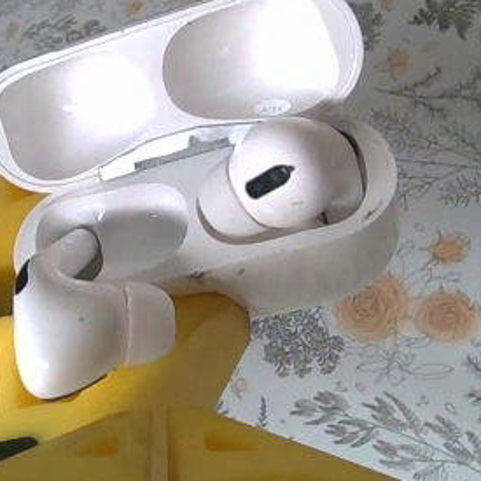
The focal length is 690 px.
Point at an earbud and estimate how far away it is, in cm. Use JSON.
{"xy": [79, 327], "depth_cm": 8.9}
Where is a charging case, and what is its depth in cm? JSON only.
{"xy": [114, 123], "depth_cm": 10.9}
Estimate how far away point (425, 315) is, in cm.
37.8
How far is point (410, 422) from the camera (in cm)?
36.0
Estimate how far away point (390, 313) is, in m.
0.387
